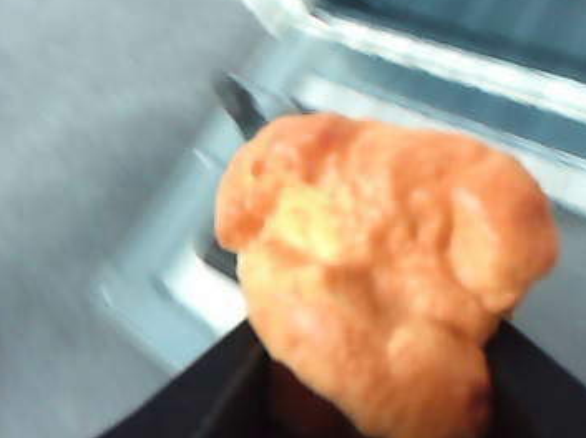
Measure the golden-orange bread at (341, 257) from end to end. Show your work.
Actual size ≈ 4.2 cm
Endpoints: (216, 206), (496, 320)
Apparent size = √((496 - 216)² + (320 - 206)²) = 302 px
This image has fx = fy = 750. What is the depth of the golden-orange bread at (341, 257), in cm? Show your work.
Distance = focal length × actual size / apparent size = 750 × 4.2 / 302 = 10.4 cm
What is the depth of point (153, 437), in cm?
8.1
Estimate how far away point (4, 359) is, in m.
0.410
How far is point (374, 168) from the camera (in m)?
0.102
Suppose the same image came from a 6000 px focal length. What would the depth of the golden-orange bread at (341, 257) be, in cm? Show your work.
Distance = focal length × actual size / apparent size = 6000 × 4.2 / 302 = 83.4 cm
